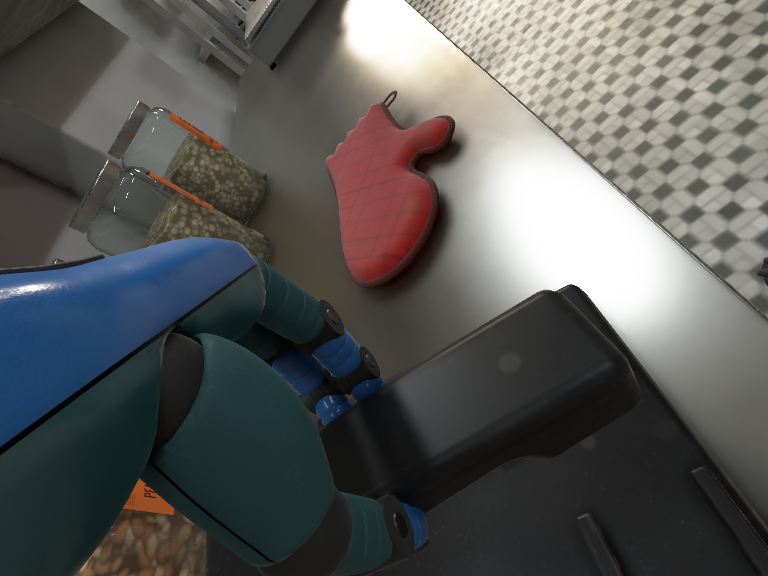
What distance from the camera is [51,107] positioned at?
87.1 centimetres

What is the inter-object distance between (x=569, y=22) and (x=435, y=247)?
1.892 metres

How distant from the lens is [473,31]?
239.7 centimetres

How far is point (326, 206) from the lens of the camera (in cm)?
65.2

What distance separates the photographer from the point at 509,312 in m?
0.168

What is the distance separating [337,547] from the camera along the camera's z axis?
96 mm

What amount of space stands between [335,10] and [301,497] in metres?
1.221

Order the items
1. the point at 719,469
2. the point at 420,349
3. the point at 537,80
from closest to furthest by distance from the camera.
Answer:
the point at 719,469, the point at 420,349, the point at 537,80

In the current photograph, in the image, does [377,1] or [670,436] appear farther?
[377,1]

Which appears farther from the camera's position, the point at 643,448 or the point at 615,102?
the point at 615,102

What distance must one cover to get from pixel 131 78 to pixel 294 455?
136.5 cm

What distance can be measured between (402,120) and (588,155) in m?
1.125

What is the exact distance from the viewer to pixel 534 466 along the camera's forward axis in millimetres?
236

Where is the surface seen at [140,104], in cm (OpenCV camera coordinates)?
(-40.6, -30.6, 76.4)

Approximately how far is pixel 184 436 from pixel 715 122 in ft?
5.073

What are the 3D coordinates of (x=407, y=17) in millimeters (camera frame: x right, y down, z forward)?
(38, -434, 734)

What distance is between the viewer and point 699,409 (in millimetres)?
228

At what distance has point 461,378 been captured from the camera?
0.518 ft

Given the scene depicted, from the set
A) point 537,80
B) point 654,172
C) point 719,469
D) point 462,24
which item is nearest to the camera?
point 719,469

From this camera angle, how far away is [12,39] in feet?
2.812

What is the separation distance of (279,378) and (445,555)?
190 mm

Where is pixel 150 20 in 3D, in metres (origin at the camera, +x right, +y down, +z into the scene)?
(-0.936, -1.073, 1.836)
